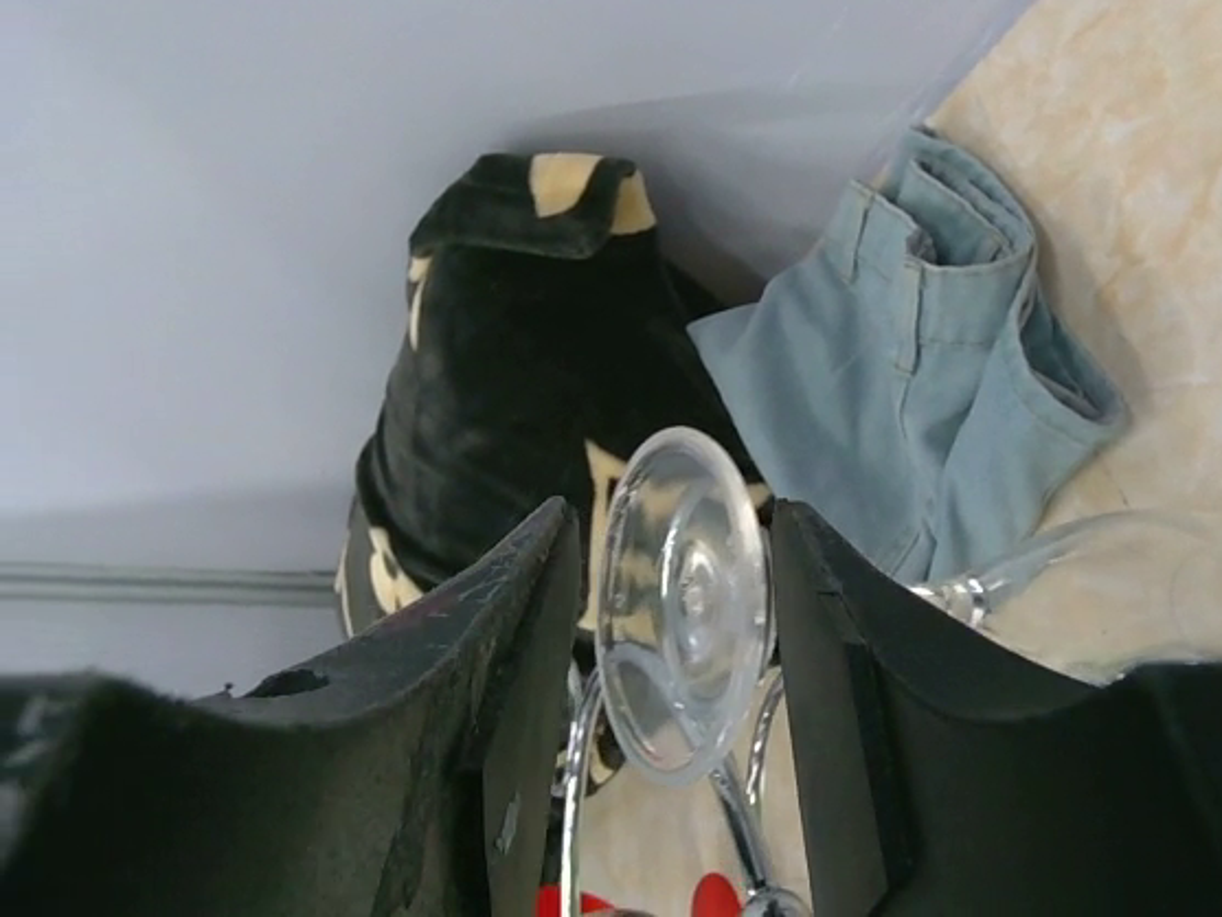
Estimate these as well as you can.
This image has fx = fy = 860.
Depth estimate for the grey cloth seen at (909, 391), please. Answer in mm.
429

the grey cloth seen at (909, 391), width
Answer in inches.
6.9

